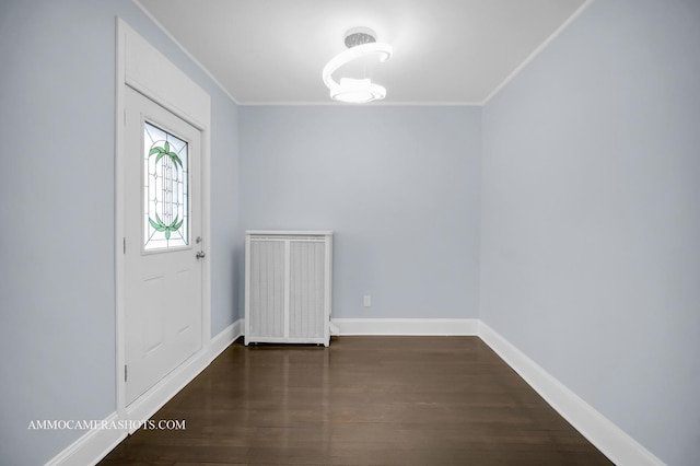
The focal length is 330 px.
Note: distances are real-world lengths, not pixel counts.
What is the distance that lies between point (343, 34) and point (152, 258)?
1.99m

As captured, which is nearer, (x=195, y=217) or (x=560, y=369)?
(x=560, y=369)

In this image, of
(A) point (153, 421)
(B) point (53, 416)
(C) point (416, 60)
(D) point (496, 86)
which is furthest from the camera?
(D) point (496, 86)

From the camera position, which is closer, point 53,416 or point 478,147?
point 53,416

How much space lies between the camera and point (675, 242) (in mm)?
1437

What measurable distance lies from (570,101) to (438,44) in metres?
0.98

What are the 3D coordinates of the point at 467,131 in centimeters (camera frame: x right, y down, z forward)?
(130, -111, 369)

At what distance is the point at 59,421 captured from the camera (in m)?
1.48

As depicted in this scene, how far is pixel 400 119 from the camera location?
3.68 m

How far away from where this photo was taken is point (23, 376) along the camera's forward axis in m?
1.33

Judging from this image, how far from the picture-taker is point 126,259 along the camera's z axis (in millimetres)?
1920

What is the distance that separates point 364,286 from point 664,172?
2689mm

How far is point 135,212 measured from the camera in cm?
200

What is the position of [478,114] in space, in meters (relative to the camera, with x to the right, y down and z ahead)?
(1.42, -1.31, 3.69)

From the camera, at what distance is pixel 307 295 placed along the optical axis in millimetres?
3359

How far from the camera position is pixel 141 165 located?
2064 millimetres

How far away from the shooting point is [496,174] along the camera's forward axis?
10.9 feet

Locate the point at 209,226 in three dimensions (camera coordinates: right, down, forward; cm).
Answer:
(-123, -5, 294)

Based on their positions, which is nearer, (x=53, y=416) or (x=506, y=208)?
(x=53, y=416)

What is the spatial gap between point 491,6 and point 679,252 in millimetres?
1663

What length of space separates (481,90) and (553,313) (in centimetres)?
222

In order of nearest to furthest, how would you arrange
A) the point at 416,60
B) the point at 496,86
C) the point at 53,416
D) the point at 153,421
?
the point at 53,416 < the point at 153,421 < the point at 416,60 < the point at 496,86

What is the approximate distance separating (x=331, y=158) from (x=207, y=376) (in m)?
2.42
